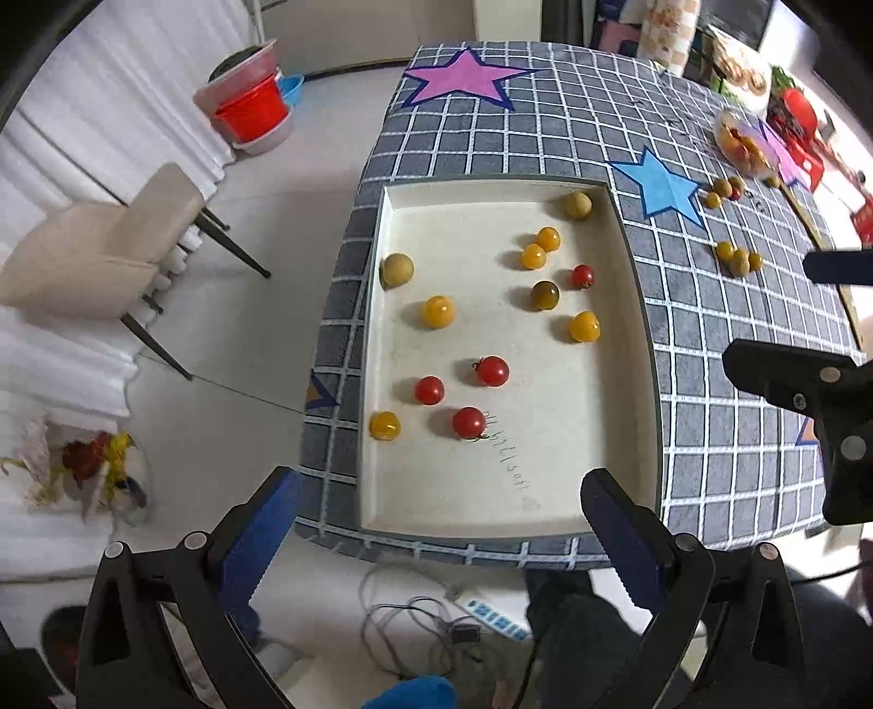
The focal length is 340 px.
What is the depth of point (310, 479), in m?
0.25
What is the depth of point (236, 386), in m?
0.91
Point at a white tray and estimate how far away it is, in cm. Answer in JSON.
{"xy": [577, 407], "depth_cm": 23.7}
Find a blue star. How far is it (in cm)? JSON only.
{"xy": [665, 190], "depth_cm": 27.6}
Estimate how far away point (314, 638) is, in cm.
69.8
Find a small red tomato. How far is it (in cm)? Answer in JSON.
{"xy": [468, 422], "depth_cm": 22.7}
